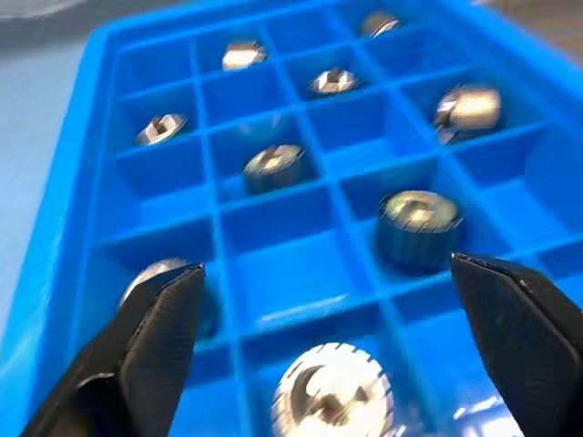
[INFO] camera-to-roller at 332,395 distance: 114mm
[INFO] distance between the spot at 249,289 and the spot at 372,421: 79mm
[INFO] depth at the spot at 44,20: 385mm
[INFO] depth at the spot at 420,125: 179mm
